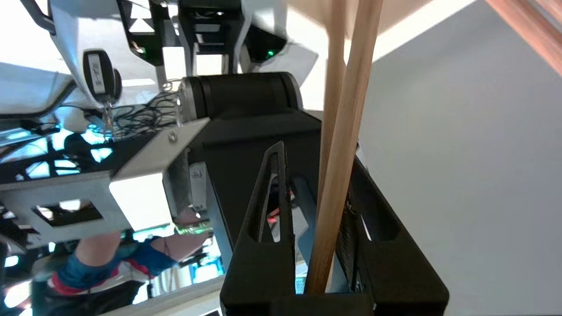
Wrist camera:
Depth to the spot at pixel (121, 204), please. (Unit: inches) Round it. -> 13 inches
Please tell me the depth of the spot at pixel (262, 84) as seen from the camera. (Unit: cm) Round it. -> 43 centimeters
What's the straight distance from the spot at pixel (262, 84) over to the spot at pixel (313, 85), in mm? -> 440 millimeters
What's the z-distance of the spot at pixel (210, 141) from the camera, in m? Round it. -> 0.33 meters
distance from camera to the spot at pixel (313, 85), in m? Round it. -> 0.83 meters
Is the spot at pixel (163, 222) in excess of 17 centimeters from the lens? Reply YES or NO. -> YES
